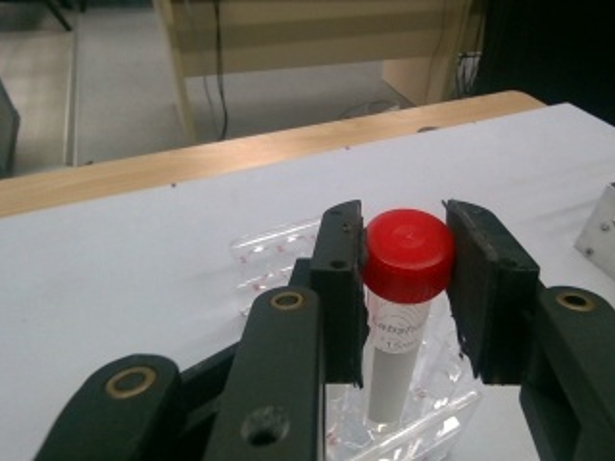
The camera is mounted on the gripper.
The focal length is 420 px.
Q: What distance is the red cap from the camera at?
A: It's 10.1 centimetres away.
Q: Would you mind estimating how wide the red cap is?
A: I'd say 2.0 centimetres.
